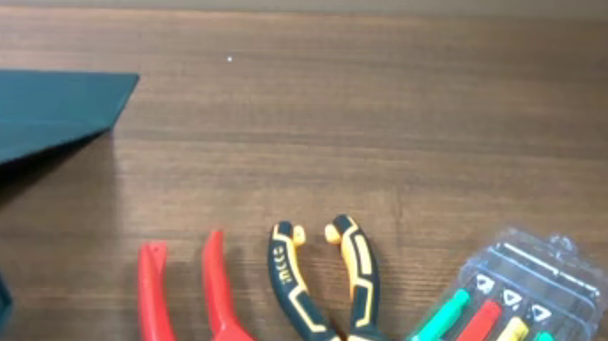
the surface at column 60, row 82 vs the surface at column 426, row 34 nearer	surface at column 60, row 82
d_depth(the surface at column 310, row 32, the surface at column 165, row 225) (cm)	21.2
the surface at column 48, row 205 depth estimate (cm)	36.7
the surface at column 121, row 262 camera depth (cm)	32.7
